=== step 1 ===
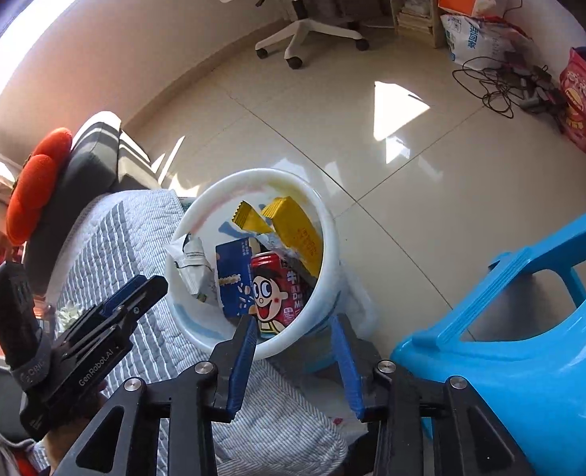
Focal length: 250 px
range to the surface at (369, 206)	54 centimetres
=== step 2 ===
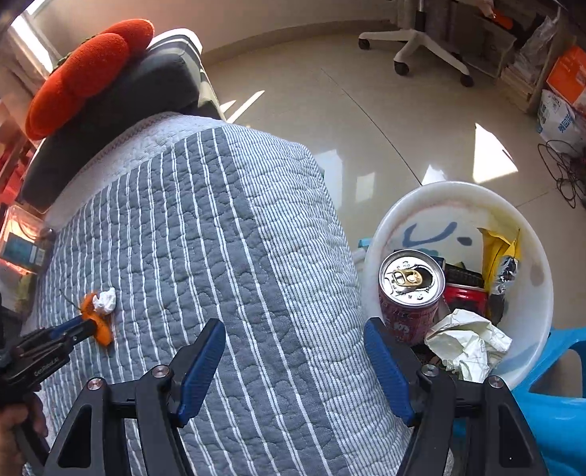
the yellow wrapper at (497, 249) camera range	17 centimetres
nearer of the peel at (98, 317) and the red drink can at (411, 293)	the red drink can
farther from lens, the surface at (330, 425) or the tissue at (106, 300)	the tissue at (106, 300)
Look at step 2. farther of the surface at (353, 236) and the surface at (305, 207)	the surface at (353, 236)
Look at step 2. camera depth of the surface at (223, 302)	21 centimetres
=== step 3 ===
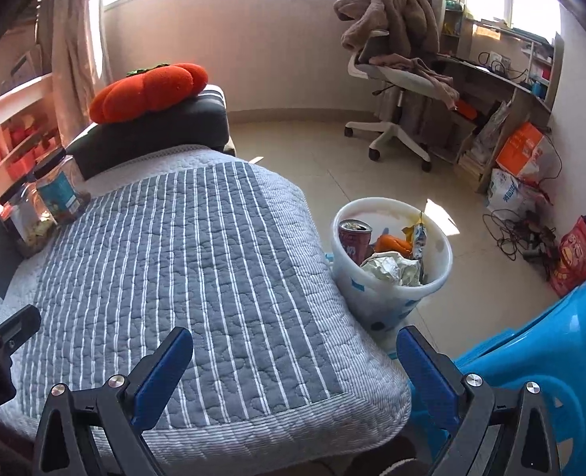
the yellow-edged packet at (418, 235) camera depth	33 centimetres
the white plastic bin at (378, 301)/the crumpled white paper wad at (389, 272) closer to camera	the crumpled white paper wad
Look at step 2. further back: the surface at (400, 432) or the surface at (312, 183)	the surface at (312, 183)
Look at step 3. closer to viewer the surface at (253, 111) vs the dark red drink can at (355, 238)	the dark red drink can at (355, 238)
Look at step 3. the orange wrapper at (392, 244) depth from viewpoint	36 centimetres
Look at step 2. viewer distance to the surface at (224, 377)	18 centimetres
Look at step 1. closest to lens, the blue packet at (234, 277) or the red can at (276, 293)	the red can
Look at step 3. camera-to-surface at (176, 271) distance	31 centimetres
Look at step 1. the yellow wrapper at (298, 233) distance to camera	23 centimetres
